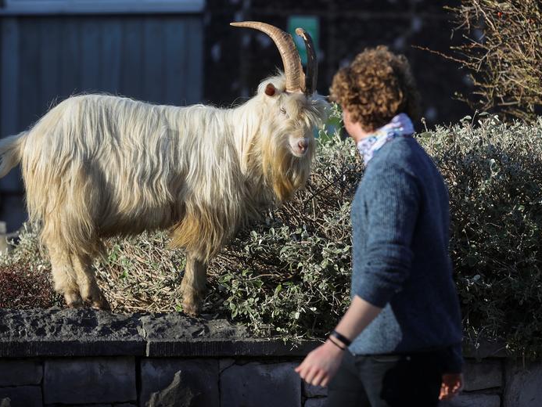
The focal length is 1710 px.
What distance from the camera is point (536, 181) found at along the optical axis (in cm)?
984

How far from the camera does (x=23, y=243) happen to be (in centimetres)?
1252

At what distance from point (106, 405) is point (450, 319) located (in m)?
3.54

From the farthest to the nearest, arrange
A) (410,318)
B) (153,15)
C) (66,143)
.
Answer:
1. (153,15)
2. (66,143)
3. (410,318)

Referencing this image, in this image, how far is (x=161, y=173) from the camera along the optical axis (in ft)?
29.8

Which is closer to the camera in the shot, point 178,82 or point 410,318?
point 410,318

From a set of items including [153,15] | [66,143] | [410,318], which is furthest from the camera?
[153,15]

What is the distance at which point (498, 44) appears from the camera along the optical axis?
11536 millimetres

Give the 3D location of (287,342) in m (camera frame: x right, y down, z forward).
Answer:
(0.09, 0.75, 9.19)

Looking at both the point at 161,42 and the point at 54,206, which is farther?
the point at 161,42

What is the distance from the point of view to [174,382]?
885 cm

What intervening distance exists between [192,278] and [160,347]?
2.36 feet

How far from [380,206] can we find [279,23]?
14190 mm

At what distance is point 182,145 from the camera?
363 inches

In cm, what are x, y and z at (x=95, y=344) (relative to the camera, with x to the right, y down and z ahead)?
(-90, 72, 873)

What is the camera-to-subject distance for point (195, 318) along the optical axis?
9.51 meters

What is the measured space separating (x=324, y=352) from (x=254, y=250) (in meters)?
4.27

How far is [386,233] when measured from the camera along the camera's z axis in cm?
534

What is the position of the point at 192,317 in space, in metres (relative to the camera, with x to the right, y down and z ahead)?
(-0.44, 0.64, 9.58)

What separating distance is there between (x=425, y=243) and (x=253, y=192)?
12.5 ft

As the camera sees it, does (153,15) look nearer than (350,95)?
No

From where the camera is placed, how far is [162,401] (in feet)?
28.6

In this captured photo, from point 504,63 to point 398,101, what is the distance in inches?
278
